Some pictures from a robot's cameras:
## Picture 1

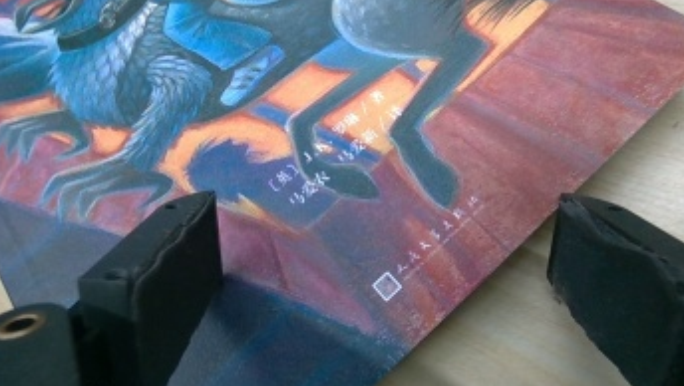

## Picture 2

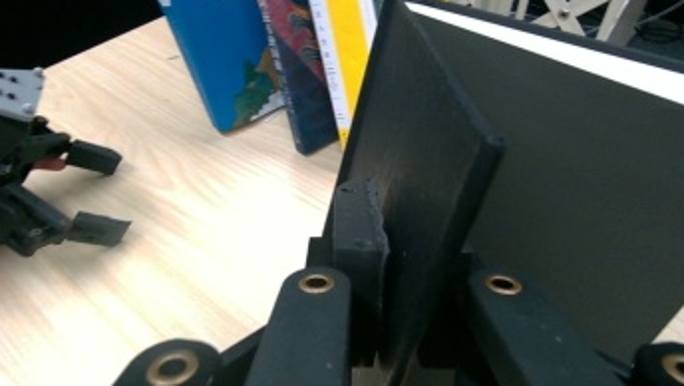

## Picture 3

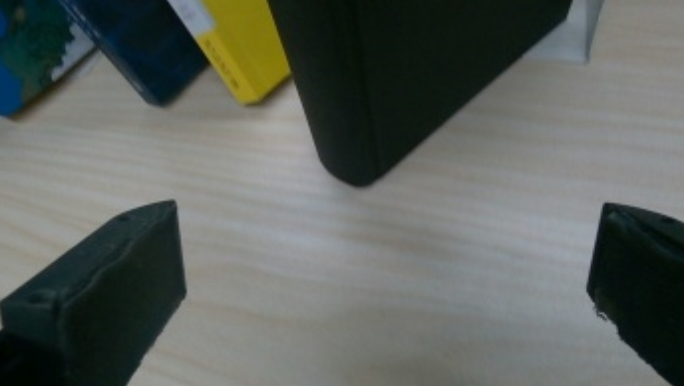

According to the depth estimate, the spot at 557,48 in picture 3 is 21 centimetres from the camera.
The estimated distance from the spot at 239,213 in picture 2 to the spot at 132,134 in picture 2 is 17 centimetres.
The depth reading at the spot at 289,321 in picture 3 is 16 centimetres.
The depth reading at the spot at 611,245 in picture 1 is 7 centimetres.
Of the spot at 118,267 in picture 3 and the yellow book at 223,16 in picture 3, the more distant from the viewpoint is the yellow book at 223,16 in picture 3.
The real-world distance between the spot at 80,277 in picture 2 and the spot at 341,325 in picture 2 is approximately 33 centimetres.
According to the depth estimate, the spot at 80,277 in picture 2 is 33 centimetres from the camera.
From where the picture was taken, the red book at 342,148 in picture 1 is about 11 centimetres away.
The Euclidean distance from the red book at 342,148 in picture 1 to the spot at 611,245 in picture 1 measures 6 centimetres.
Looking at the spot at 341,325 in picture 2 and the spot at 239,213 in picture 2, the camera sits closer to the spot at 341,325 in picture 2.
